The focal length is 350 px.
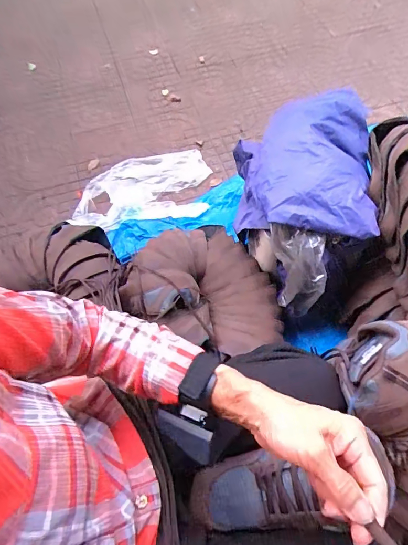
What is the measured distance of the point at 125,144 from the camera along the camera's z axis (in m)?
1.485

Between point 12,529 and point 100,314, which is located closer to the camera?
point 12,529

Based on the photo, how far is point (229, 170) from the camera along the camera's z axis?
1.139m

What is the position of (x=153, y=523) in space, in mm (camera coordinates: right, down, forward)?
(-53, 264, 363)

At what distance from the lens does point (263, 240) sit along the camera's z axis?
30.69 inches

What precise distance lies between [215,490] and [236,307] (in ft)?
1.460

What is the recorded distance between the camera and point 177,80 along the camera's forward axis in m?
1.464

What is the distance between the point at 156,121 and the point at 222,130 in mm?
271

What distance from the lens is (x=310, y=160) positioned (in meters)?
0.690

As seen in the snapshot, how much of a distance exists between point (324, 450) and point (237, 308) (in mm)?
566

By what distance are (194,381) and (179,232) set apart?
1.939 feet

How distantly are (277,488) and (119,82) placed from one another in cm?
160.4

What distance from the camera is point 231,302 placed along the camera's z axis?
2.718 feet

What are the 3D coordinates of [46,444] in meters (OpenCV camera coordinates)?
(-0.103, 0.113, 0.226)

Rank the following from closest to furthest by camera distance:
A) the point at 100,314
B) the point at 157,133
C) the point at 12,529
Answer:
the point at 12,529 → the point at 100,314 → the point at 157,133

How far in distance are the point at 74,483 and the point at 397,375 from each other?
34.4cm

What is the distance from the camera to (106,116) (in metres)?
1.408

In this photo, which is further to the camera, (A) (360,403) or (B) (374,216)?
(B) (374,216)

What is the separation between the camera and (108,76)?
1487 mm

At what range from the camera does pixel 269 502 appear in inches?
15.77

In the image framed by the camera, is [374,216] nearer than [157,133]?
Yes

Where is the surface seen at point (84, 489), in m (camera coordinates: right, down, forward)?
(-0.084, 0.151, 0.241)

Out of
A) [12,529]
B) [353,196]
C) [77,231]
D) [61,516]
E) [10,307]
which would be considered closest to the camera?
[12,529]
